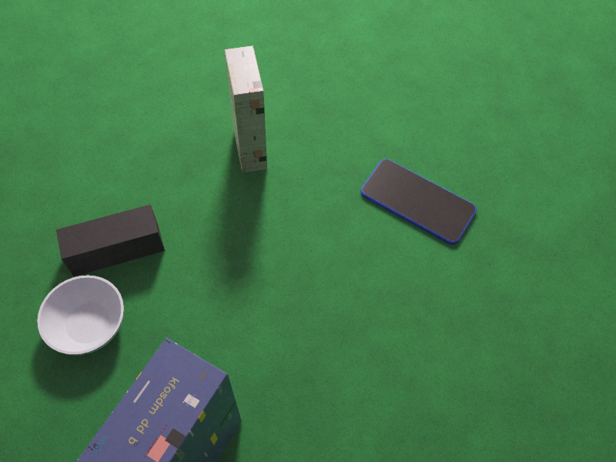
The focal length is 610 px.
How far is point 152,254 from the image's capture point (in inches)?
32.10

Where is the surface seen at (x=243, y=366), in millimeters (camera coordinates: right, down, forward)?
(-78, 164, 746)

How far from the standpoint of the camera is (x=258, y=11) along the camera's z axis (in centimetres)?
104.6

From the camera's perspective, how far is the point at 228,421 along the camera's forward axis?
2.111 feet

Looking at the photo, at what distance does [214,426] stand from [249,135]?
38.4 centimetres

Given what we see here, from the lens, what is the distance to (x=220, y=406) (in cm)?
57.8

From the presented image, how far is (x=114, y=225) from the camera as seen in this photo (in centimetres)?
77.6

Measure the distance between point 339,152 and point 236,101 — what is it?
0.211m

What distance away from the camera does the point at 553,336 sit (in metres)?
0.776

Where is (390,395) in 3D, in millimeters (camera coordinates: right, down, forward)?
(98, 197, 734)

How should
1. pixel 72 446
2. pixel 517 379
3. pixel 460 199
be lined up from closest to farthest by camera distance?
pixel 72 446
pixel 517 379
pixel 460 199

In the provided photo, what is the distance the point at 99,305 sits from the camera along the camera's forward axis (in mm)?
774

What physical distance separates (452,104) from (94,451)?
28.12 inches

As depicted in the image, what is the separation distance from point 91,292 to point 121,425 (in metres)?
0.292

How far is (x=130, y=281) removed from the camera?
31.33 inches

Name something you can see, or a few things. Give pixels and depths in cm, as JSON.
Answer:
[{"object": "phone", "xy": [419, 201], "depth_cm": 85.9}, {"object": "block", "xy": [109, 240], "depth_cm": 76.6}, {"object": "box", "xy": [247, 108], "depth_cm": 76.4}, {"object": "bowl", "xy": [81, 315], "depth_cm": 76.7}]

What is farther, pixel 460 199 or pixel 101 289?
pixel 460 199

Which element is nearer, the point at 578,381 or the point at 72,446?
the point at 72,446
